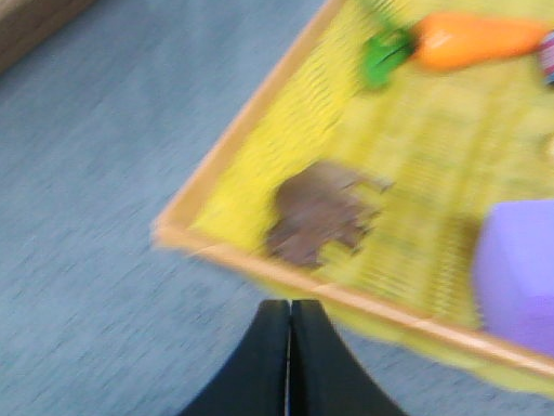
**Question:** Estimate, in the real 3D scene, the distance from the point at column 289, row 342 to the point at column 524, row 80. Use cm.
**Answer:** approx. 41.4 cm

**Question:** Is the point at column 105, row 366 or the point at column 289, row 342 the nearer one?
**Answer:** the point at column 289, row 342

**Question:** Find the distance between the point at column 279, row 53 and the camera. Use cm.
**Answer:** approx. 47.0 cm

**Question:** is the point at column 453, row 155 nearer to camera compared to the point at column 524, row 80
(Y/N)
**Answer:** Y

